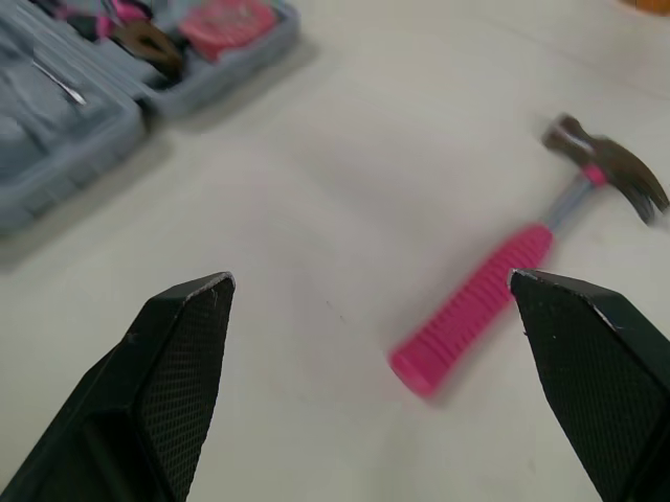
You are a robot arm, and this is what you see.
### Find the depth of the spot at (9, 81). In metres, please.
0.25 metres

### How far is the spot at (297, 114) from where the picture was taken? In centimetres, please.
25 centimetres

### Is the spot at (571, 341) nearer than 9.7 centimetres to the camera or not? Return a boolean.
True

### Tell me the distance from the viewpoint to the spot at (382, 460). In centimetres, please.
15 centimetres

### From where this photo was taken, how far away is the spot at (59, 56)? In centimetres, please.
25 centimetres

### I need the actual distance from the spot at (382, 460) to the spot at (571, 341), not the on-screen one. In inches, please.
4 inches

